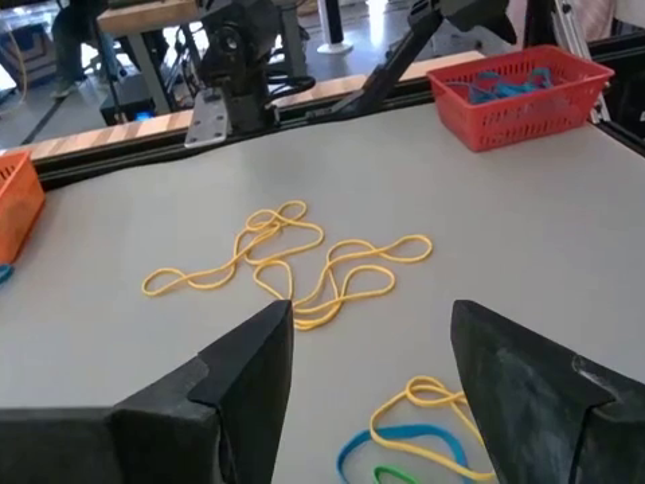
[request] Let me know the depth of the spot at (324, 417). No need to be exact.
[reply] Approx. 25 cm.
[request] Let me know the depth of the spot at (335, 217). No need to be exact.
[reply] Approx. 39 cm.
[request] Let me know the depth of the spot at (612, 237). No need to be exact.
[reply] Approx. 32 cm.
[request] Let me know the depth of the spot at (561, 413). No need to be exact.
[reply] Approx. 6 cm.
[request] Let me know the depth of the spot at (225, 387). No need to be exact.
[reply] Approx. 6 cm.
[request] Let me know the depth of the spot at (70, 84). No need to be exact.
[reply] Approx. 360 cm.
